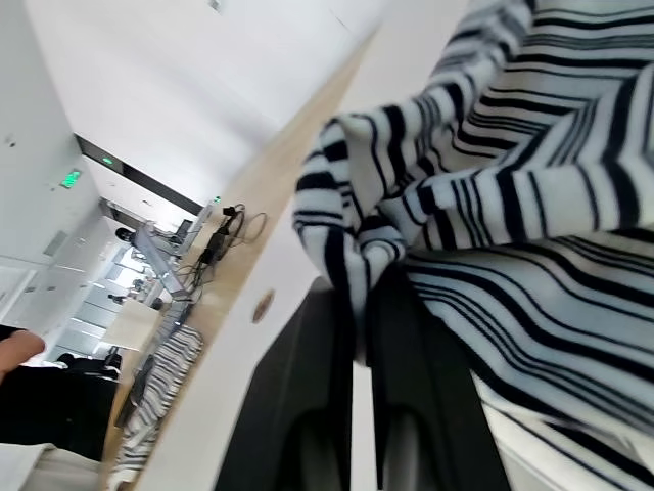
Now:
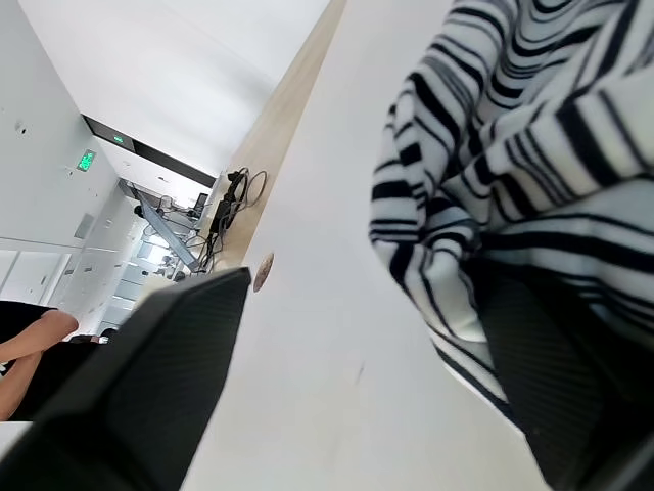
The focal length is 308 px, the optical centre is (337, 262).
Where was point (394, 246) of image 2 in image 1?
moved
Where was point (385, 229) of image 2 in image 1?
moved
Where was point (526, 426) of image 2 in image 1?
on the gripper
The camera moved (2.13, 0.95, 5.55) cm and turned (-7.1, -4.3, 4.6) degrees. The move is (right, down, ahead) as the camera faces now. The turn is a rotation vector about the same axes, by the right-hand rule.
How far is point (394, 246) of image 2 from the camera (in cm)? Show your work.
In image 1: it moved, so can't triangulate
Depth by eye ≈ 8.2 cm
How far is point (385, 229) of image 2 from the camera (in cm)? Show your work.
In image 1: it moved, so can't triangulate
Depth by eye ≈ 8.4 cm
